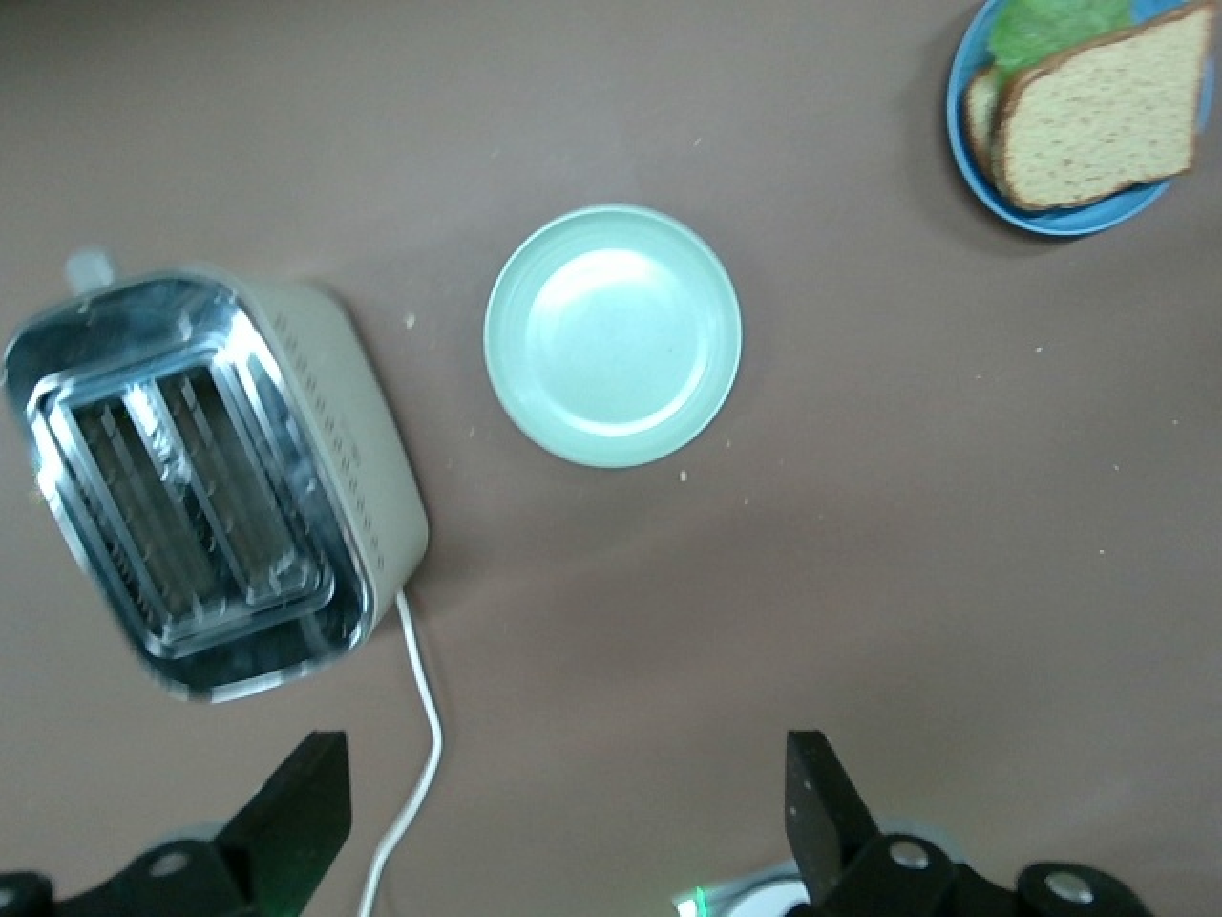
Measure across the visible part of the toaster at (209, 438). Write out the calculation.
True span ≈ 24.3 cm
Edges: (145, 277), (304, 675)
Apparent span = √((304 − 145)² + (675 − 277)²) = 429 px
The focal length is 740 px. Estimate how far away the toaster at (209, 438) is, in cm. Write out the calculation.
Distance from the camera = focal length × true span ÷ apparent span = 740 × 24.3 ÷ 429 = 41.9 cm
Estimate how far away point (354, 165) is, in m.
0.560
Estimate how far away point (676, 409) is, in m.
0.595
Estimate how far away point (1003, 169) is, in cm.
54.6
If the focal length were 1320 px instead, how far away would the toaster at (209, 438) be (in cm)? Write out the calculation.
Distance from the camera = focal length × true span ÷ apparent span = 1320 × 24.3 ÷ 429 = 74.8 cm
